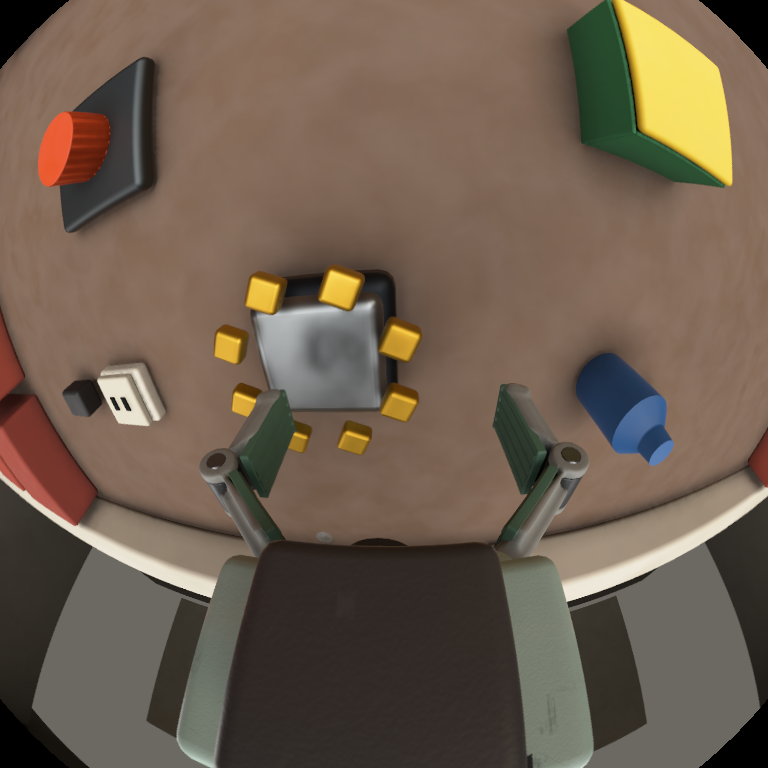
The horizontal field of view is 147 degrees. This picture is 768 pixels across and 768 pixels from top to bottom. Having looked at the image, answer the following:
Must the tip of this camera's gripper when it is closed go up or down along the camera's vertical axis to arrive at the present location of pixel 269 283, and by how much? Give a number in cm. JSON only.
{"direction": "up", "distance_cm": 5.7}

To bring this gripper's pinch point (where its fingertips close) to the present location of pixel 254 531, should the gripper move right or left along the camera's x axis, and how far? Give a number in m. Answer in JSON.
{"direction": "left", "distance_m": 0.040}

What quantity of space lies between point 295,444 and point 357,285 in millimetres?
105

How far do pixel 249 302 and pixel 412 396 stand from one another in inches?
3.78

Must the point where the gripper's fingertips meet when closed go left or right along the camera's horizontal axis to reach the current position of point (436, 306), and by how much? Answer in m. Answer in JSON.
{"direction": "right", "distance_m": 0.030}

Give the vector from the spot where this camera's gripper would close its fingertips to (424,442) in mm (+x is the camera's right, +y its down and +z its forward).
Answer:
(31, 40, 118)

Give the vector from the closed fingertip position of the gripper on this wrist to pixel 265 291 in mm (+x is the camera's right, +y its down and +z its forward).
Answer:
(-59, -54, -9)

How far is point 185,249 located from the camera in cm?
16.7

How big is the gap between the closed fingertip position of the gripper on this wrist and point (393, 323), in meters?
0.04

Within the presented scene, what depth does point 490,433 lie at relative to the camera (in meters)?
0.25

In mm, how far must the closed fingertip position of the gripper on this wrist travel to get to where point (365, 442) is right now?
47

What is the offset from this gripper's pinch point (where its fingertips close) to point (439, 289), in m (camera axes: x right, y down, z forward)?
(0.031, -0.071, 0.047)

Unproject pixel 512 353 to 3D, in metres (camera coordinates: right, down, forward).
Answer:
(0.094, -0.022, 0.205)

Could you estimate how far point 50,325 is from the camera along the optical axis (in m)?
0.19

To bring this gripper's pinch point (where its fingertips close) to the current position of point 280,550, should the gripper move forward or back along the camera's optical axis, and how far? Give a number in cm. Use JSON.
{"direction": "back", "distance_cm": 10.3}

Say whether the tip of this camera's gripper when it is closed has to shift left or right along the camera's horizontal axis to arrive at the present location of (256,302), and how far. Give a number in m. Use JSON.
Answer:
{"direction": "left", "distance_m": 0.064}

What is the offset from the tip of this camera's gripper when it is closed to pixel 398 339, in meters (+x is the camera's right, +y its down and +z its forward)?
(0.003, -0.032, 0.003)

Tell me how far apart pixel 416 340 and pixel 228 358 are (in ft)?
0.33

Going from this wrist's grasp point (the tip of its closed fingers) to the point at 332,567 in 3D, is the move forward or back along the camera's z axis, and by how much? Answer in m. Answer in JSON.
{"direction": "back", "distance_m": 0.105}

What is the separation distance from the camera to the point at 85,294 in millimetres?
178
